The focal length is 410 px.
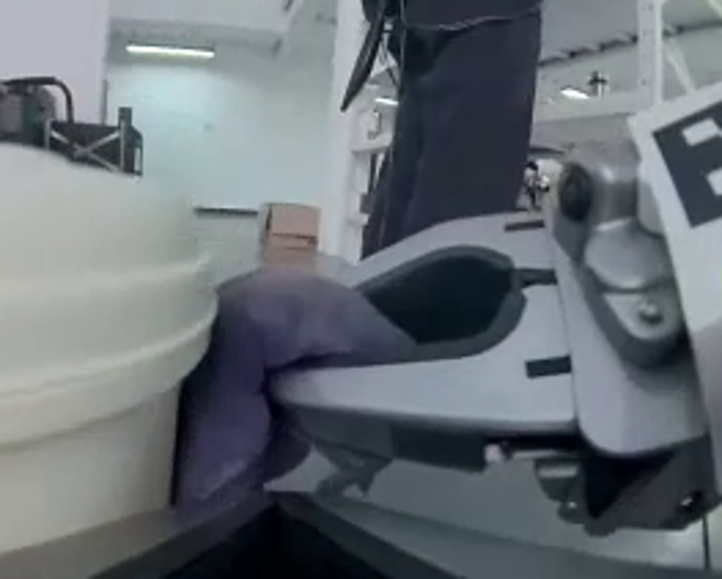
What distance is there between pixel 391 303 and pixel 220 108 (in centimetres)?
601.3

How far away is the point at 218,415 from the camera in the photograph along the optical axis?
13.0 centimetres

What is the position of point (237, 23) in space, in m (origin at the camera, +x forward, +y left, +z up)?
(4.130, 1.307, 3.103)

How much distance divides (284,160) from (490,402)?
6.01 m

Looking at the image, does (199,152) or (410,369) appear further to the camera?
(199,152)

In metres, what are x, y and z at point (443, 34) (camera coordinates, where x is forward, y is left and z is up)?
(0.837, -0.198, 0.554)

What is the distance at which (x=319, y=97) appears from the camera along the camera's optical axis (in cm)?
563.1

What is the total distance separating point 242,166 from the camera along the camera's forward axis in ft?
18.20

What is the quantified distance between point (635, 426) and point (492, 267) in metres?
0.07

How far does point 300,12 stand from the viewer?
3790 mm

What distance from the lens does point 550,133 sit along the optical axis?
1313mm

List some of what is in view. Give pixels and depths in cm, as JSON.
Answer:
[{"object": "cloth", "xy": [264, 363], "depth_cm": 13.7}]

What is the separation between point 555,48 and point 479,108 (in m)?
1.17

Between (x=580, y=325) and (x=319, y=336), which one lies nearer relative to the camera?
(x=580, y=325)

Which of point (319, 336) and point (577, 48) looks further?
point (577, 48)

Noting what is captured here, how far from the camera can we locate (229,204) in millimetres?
5617

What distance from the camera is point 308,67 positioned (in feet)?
17.99

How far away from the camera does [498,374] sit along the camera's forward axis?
111 mm
